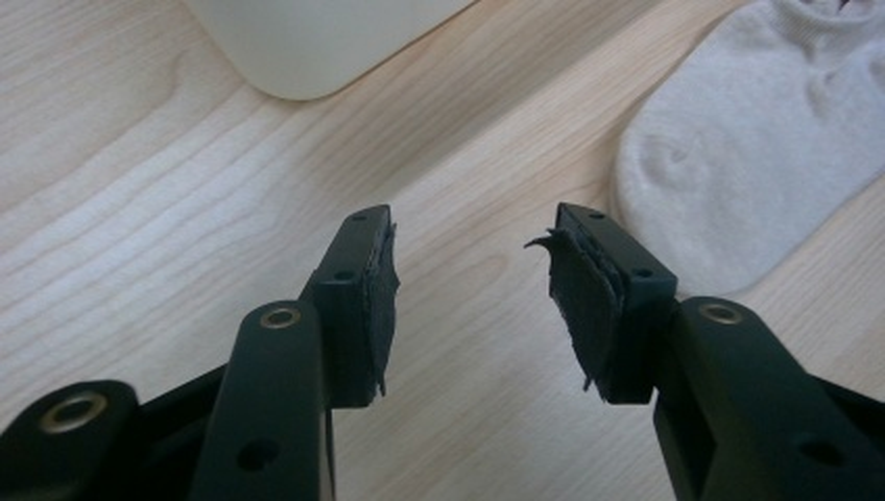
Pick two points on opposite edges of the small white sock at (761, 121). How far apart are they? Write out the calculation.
True size ≈ 8.4 cm
Edge pixels: (697, 48), (836, 207)
Size in pixels = √((836 − 697)² + (207 − 48)²) = 211 px
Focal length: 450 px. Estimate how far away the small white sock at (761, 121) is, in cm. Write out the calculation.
Distance from the camera = focal length × true size ÷ size in pixels = 450 × 8.4 ÷ 211 = 17.9 cm
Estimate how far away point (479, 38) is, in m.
0.178
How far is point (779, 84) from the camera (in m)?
0.187
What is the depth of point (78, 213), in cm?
15.0
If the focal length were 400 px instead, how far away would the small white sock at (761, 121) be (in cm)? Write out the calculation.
Distance from the camera = focal length × true size ÷ size in pixels = 400 × 8.4 ÷ 211 = 15.9 cm
